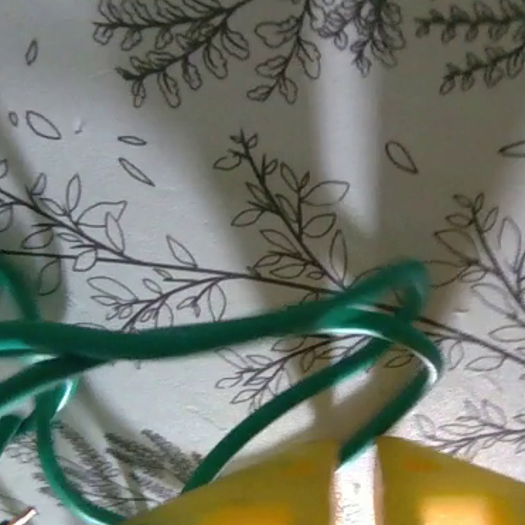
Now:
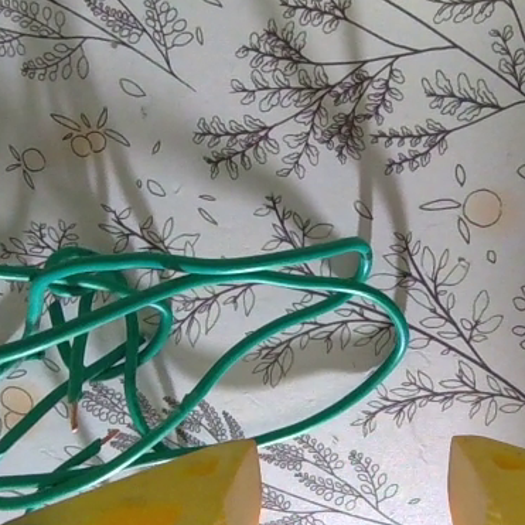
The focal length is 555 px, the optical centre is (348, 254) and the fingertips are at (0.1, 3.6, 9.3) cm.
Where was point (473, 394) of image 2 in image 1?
out of view
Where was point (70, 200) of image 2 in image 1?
out of view
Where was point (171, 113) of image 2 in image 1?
out of view
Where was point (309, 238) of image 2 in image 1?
[308, 206]
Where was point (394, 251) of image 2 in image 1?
[452, 225]
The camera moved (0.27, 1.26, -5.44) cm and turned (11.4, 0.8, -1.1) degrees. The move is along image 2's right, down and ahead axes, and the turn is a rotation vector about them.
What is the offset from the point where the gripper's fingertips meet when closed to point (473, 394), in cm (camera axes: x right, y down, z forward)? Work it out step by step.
In image 1: out of view, so can't triangulate
Estimated depth: about 13.8 cm
Right of the camera = (x - centre x) * depth / focal length = (473 - 348) * 13.8 / 555 = 3.1 cm
Down from the camera = (y - centre y) * depth / focal length = (394 - 254) * 13.8 / 555 = 3.5 cm
Offset = (right, down, depth) - fingertips = (3.1, 3.5, 13.8) - (0.1, 3.6, 9.3) = (3.0, -0.1, 4.5) cm
Between the fingers? no
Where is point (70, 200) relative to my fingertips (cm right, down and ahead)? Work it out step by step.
In image 1: out of view, so can't triangulate
Estimated depth: about 13.4 cm
Right of the camera = (x - centre x) * depth / focal length = (70 - 348) * 13.4 / 555 = -6.7 cm
Down from the camera = (y - centre y) * depth / focal length = (200 - 254) * 13.4 / 555 = -1.3 cm
Offset = (right, down, depth) - fingertips = (-6.7, -1.3, 13.4) - (0.1, 3.6, 9.3) = (-6.8, -4.9, 4.1) cm
Between the fingers? no
